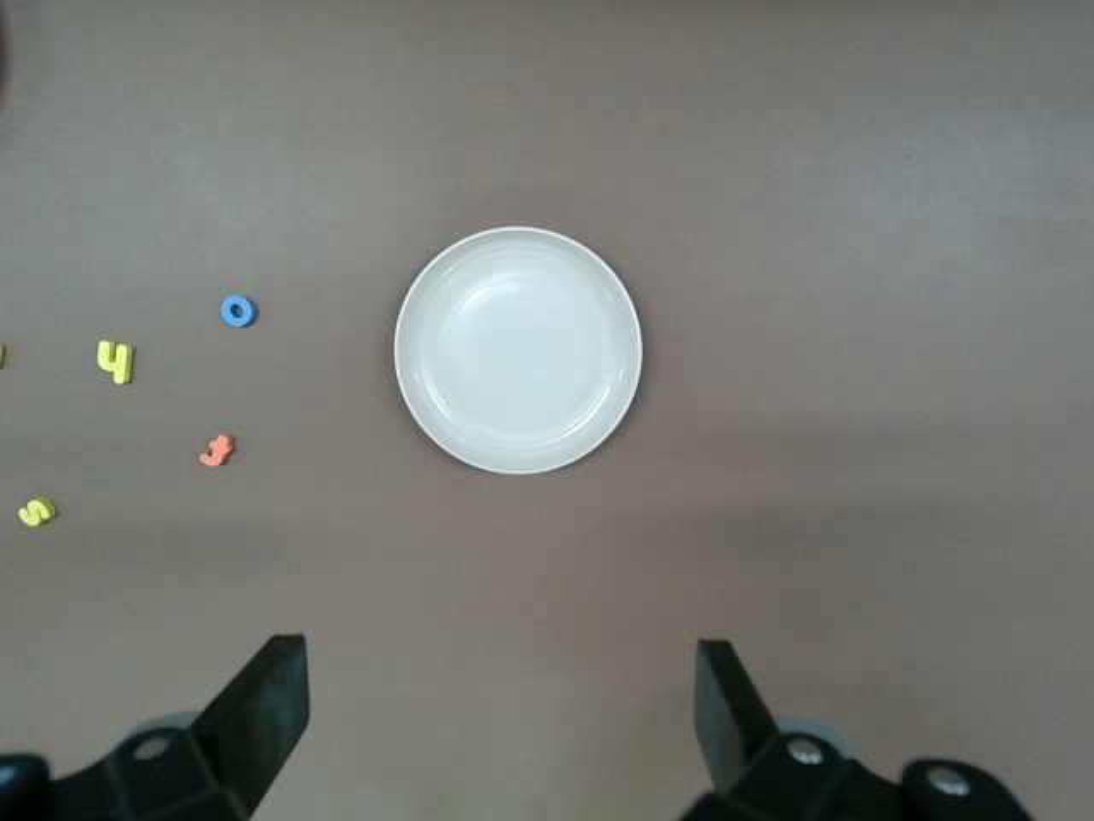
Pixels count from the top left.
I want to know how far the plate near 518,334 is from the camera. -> Its depth is about 547mm.
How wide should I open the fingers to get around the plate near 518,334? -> I'd put it at 198mm.
